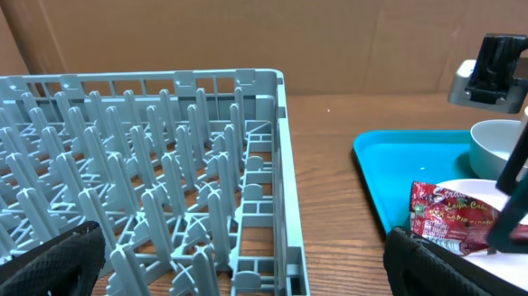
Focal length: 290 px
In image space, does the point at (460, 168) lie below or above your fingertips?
above
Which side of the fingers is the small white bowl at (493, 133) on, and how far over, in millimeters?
323 mm right
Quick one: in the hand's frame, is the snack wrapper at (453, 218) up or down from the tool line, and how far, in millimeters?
100 mm down
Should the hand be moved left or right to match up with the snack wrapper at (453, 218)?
right
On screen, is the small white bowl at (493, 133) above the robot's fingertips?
yes
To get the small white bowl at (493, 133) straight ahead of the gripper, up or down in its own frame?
down
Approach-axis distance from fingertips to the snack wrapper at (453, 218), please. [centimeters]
11.9 cm
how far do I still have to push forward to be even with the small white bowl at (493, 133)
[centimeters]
27.2 cm
